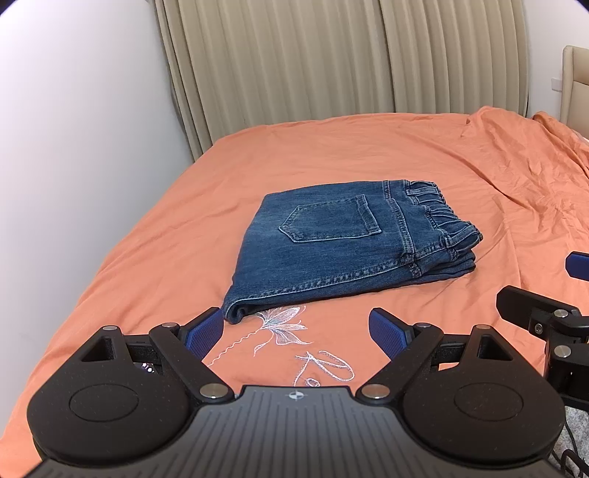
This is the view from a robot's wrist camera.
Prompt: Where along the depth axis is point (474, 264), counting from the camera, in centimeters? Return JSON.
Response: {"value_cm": 29.8}

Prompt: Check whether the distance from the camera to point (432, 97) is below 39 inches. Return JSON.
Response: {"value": false}

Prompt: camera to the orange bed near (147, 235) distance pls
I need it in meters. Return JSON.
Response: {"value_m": 0.482}

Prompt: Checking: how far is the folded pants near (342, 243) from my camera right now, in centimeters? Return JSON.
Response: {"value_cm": 30.5}

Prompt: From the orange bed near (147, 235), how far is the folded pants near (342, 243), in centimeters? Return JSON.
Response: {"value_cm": 38.8}

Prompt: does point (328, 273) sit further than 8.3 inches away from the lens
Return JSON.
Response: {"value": true}

